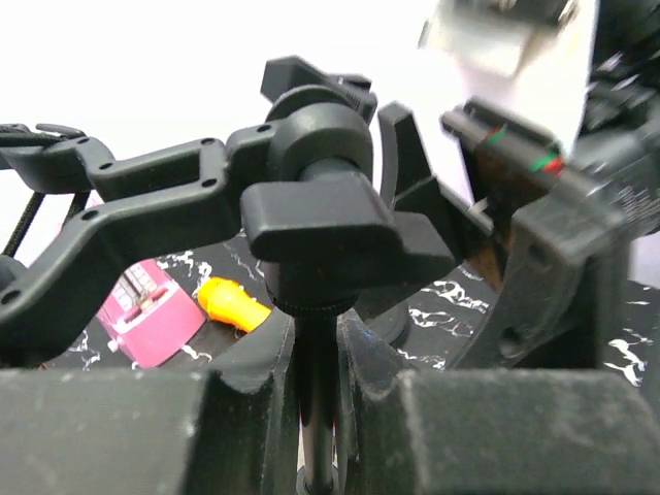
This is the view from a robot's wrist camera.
What's the camera's distance to the point at (x=394, y=83)? A rough figure will do.
roughly 52 cm
What's the camera's distance to the point at (x=505, y=201)? A rough figure will do.
roughly 14 cm
What's the camera's distance to the point at (x=83, y=127)? A rough figure will do.
roughly 59 cm
What's the camera's distance to the point at (x=192, y=265)? A rough figure will do.
roughly 58 cm
